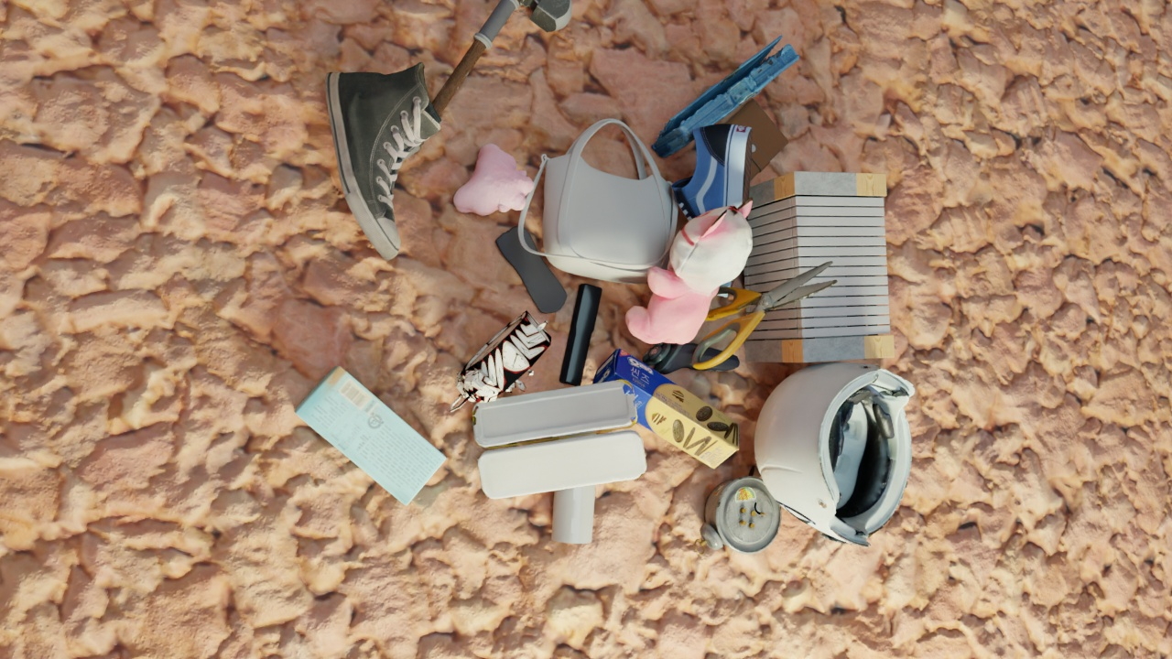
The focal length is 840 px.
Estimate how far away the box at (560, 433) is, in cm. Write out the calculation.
Opposite edges: (477, 465), (642, 441)
True size ≈ 20.8 cm
Apparent size = √((642 − 477)² + (465 − 441)²) = 167 px
Depth = focal length × true size / apparent size = 840 × 20.8 / 167 = 104.6 cm
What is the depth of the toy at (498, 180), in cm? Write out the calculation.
Opposite edges: (497, 145), (460, 212)
True size ≈ 9.8 cm
Apparent size = √((497 − 460)² + (212 − 145)²) = 77 px
Depth = focal length × true size / apparent size = 840 × 9.8 / 77 = 106.9 cm
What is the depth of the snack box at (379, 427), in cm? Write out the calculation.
Opposite edges: (315, 387), (426, 483)
True size ≈ 17.4 cm
Apparent size = √((426 − 315)² + (483 − 387)²) = 147 px
Depth = focal length × true size / apparent size = 840 × 17.4 / 147 = 99.4 cm
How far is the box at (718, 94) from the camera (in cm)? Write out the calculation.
Opposite edges: (654, 150), (792, 46)
True size ≈ 24.2 cm
Apparent size = √((792 − 654)² + (150 − 46)²) = 173 px
Depth = focal length × true size / apparent size = 840 × 24.2 / 173 = 117.5 cm
